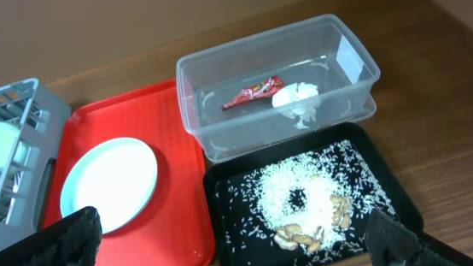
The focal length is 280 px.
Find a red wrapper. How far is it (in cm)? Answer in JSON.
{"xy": [261, 91], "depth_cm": 55.2}
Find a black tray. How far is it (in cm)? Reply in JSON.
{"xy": [261, 256], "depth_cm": 39.4}
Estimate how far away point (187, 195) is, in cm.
47.1
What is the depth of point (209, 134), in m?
0.439
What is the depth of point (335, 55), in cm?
54.7
